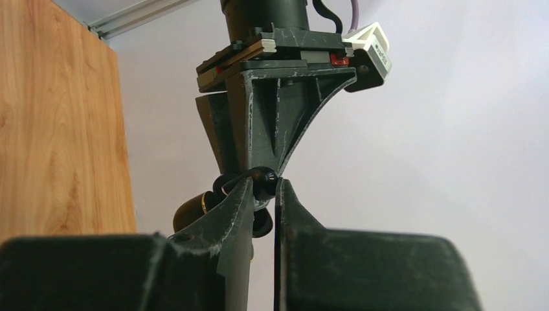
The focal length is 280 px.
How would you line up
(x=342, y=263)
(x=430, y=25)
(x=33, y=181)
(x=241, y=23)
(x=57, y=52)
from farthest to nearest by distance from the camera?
(x=430, y=25), (x=57, y=52), (x=33, y=181), (x=241, y=23), (x=342, y=263)

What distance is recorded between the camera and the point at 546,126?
44.7 centimetres

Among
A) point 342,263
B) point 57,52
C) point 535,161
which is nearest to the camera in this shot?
point 342,263

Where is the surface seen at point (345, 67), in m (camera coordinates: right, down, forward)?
(0.054, -0.064, 0.203)

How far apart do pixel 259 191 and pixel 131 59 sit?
0.666m

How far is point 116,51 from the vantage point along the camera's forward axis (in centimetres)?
66.6

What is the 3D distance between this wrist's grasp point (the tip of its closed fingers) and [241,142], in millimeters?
30

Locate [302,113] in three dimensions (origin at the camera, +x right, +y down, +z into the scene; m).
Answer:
(0.021, -0.027, 0.190)

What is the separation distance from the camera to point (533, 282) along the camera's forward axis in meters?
0.402

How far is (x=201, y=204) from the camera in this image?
159 mm

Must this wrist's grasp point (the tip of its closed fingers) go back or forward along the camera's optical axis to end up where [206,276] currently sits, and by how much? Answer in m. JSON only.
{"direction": "back", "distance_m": 0.099}

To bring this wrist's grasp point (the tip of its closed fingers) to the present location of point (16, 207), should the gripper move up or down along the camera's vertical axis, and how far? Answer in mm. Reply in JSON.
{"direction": "down", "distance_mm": 48}

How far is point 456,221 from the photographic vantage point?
0.439m

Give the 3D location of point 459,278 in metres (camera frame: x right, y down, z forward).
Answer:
(0.022, 0.015, 0.032)

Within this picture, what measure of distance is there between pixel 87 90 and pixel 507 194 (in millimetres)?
758

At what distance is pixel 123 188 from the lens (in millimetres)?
537

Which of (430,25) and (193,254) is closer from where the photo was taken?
(193,254)

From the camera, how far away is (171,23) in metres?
0.654

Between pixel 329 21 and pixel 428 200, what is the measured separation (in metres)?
0.367

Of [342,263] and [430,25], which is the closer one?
[342,263]

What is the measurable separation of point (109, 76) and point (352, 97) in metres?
0.523

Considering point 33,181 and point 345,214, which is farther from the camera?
point 345,214

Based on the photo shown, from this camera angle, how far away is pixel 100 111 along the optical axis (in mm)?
544

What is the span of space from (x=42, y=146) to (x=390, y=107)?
22.16 inches

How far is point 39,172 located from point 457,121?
655 mm

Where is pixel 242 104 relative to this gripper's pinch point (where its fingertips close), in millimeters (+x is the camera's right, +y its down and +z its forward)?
(-10, -45, 3)

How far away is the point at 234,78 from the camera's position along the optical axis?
6.06 inches
